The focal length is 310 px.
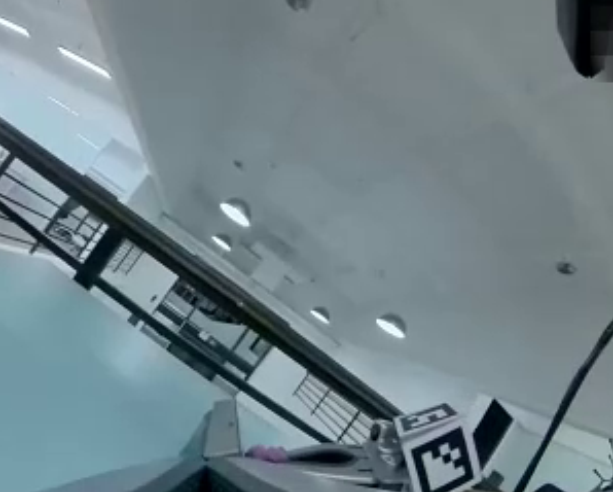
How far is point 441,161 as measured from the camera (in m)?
3.274

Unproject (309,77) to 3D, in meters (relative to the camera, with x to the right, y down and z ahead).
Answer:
(0.096, -1.703, 3.099)

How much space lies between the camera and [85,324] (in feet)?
1.556

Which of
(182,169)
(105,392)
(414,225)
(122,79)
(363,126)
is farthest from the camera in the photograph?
(182,169)

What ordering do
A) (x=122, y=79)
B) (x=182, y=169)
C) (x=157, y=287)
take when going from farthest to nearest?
(x=157, y=287) → (x=182, y=169) → (x=122, y=79)

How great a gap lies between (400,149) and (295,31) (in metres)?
1.549

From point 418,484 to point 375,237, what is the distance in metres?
4.621

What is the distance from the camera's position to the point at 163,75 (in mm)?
3073

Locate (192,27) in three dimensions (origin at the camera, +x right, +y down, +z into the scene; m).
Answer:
(-0.979, -2.224, 2.711)

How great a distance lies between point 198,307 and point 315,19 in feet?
21.042

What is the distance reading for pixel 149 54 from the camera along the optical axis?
264.7cm

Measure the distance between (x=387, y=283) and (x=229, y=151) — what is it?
336.7cm

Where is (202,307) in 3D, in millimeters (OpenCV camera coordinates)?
(-2514, 1505, 7239)

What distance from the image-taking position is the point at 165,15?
2.336 m

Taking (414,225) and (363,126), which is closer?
(363,126)

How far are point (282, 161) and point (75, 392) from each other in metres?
4.277

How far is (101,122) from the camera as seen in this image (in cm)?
457.6

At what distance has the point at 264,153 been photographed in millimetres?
4303

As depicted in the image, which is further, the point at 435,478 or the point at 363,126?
the point at 363,126

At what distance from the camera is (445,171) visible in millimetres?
3345

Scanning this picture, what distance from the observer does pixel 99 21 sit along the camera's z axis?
1843 mm

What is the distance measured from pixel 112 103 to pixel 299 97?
3491mm

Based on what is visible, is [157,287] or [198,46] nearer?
[198,46]
